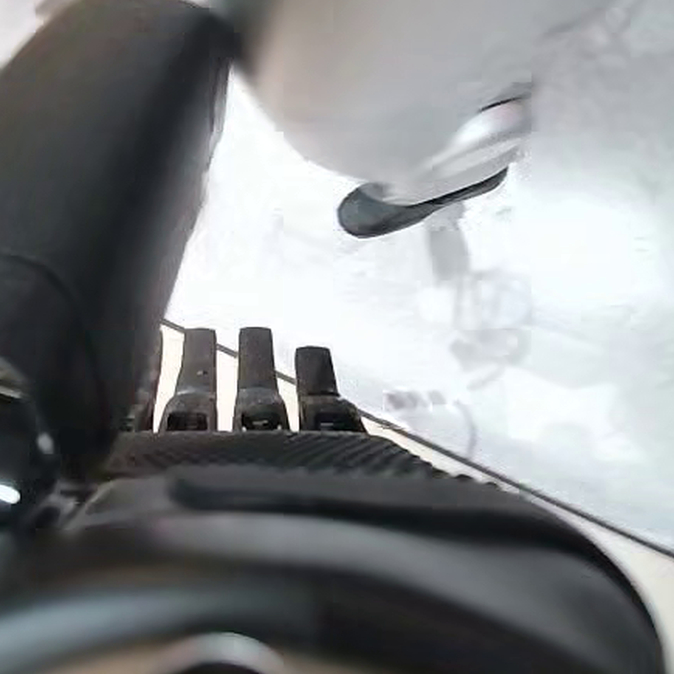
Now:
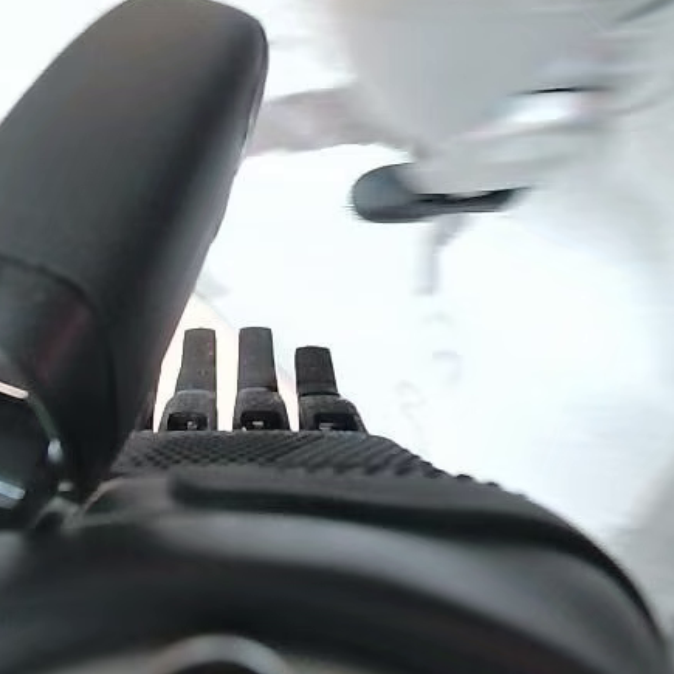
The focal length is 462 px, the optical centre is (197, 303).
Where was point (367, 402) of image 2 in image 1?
[447, 402]
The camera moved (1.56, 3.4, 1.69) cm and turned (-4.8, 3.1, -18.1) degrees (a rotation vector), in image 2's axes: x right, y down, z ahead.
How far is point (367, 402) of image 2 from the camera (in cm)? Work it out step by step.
Same point in image 1: (447, 402)
Lens distortion: small
With the camera's turn undone = (447, 402) rotated by (4.8, -3.1, 18.1) degrees = (376, 426)
Shift in y = 426 - 402 = 24 px
Pixels from centre = 426 - 303 = 123 px
Depth = (focal length · move down - pixels from centre · move ahead) / shift = (462 · 3.4 - 123 · 1.69) / 24 = (1570.8 - 207.87) / 24 = 1362.93 / 24 = 56.8 cm
